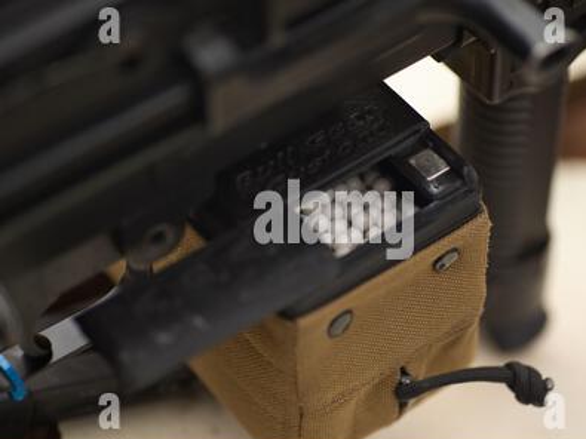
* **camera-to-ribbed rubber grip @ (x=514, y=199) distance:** 86.1 cm
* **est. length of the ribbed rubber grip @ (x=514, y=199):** 11.4 cm
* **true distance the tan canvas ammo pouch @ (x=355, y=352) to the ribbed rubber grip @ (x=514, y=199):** 15.6 cm
